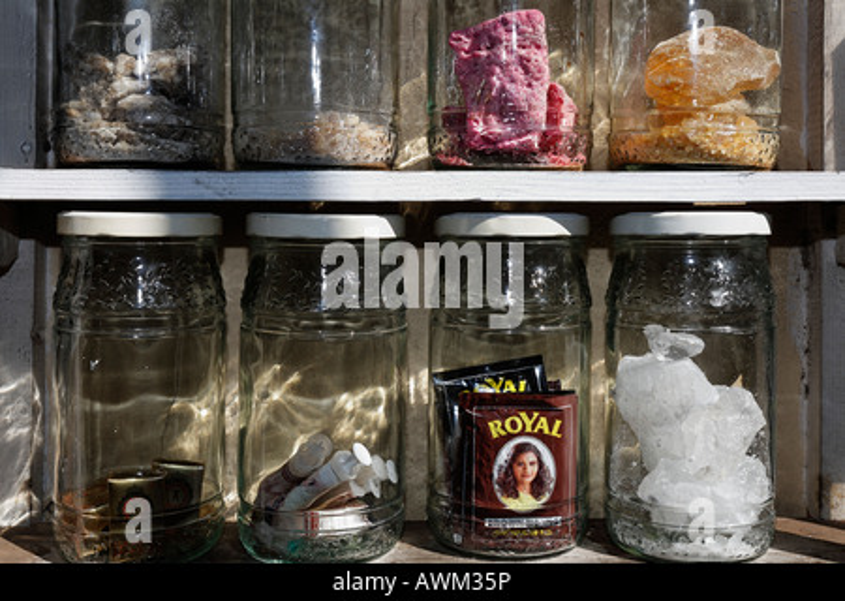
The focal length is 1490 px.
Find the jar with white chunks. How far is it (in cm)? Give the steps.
Pixel: (690, 385)
Edges: (690, 213), (690, 558)
Apparent span = 558 - 213 = 345 px
Physical span ≈ 17.8 cm
Distance from the camera = focal length * physical span / apparent span = 1490 * 17.8 / 345 = 76.9 cm
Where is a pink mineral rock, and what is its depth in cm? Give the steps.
Pixel: (504, 81)
Edges: (504, 151), (506, 14)
Apparent span = sqrt((506 - 504)^2 + (151 - 14)^2) = 137 px
Physical span ≈ 6.9 cm
Distance from the camera = focal length * physical span / apparent span = 1490 * 6.9 / 137 = 75.0 cm
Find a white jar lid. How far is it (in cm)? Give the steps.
Pixel: (138, 224)
Edges: (59, 224), (222, 226)
Apparent span = sqrt((222 - 59)^2 + (226 - 224)^2) = 163 px
Physical span ≈ 8.1 cm
Distance from the camera = focal length * physical span / apparent span = 1490 * 8.1 / 163 = 74.0 cm
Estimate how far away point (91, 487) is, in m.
0.780
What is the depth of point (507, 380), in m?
0.768
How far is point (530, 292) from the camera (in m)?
0.777
